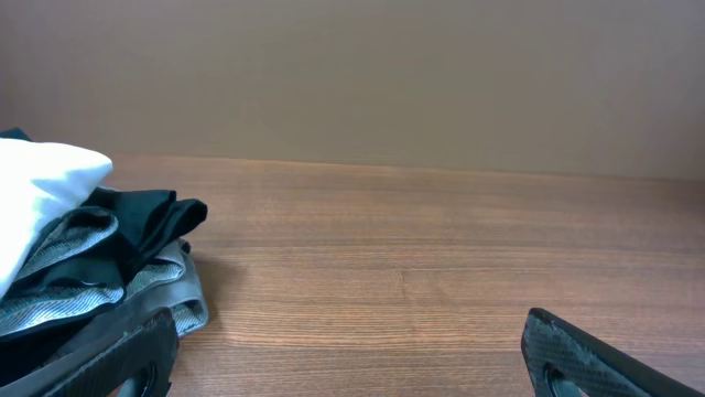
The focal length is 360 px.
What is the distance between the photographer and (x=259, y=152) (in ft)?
2.00

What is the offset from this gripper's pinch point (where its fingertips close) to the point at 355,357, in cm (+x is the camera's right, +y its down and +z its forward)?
(0.3, 9.5, 19.4)

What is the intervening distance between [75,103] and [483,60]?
636 millimetres

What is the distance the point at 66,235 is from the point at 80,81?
16.63 inches

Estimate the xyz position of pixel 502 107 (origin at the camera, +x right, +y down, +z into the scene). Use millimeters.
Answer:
(248, -152, 592)

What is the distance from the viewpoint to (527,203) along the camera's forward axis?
550 mm

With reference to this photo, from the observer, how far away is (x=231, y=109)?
569mm

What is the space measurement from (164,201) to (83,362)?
0.26 meters

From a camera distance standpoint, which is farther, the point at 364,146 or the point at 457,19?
the point at 364,146

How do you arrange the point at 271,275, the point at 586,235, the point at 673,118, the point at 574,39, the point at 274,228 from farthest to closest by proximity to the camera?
the point at 673,118, the point at 574,39, the point at 586,235, the point at 274,228, the point at 271,275

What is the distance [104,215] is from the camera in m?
0.25

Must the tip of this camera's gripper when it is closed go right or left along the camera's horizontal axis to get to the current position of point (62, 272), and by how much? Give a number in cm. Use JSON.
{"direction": "left", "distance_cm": 17.6}

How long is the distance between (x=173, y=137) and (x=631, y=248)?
2.273 ft

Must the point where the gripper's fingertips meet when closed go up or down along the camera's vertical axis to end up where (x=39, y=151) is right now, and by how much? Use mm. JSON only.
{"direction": "up", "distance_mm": 70}

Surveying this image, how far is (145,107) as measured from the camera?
560 mm

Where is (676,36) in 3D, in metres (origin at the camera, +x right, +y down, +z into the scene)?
(0.501, -0.251, 0.548)

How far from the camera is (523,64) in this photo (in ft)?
1.83

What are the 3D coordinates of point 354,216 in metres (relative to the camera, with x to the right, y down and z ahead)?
(0.001, 0.023, 0.478)

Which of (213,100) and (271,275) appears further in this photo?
(213,100)

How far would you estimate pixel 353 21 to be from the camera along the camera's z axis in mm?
514

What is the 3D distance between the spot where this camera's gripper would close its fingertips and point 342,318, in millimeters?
241

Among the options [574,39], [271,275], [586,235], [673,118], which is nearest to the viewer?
[271,275]

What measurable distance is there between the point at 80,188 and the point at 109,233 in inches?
2.85

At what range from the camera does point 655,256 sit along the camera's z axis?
45.1 centimetres

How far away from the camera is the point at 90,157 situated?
30.6 centimetres

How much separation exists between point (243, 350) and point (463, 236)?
293 mm
